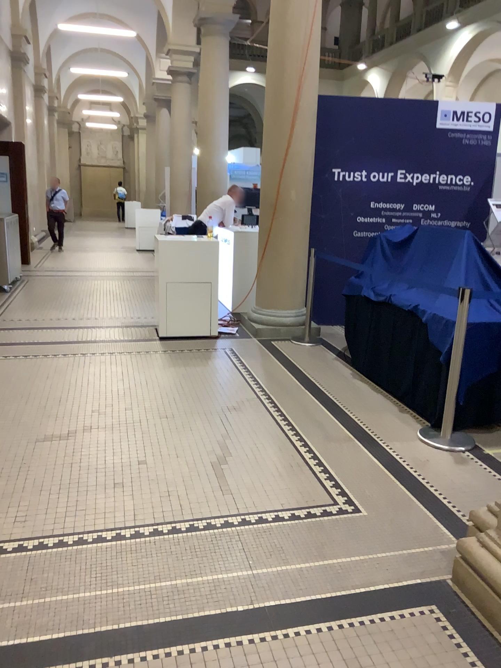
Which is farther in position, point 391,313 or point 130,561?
point 391,313

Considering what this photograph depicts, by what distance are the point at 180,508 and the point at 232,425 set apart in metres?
0.98

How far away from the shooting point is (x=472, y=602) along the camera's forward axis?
202cm

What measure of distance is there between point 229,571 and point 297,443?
3.94ft

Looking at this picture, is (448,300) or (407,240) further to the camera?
(407,240)

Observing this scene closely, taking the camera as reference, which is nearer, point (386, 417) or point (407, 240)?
point (386, 417)

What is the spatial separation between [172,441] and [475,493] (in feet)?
5.46

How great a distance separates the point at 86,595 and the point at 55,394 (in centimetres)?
211

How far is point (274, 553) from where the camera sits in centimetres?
229

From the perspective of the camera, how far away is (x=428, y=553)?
2.32 meters

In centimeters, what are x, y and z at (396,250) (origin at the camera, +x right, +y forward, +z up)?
(121, 455, 62)

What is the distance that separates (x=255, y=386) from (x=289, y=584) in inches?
85.4

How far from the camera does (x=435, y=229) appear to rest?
424 centimetres

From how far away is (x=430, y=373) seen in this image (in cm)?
369

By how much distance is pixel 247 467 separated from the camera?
118 inches

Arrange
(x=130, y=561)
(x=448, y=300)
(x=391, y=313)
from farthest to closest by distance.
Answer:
(x=391, y=313)
(x=448, y=300)
(x=130, y=561)

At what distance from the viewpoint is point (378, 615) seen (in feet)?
6.46

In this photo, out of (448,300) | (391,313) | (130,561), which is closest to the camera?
(130,561)

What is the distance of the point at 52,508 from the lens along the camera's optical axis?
2545 millimetres

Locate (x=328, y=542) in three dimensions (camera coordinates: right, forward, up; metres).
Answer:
(0.34, 2.38, -0.92)

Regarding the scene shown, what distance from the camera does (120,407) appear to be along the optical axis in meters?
3.72

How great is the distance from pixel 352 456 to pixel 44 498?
1.64 meters

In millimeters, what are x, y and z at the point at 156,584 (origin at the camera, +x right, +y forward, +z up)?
(-348, 2080, -965)
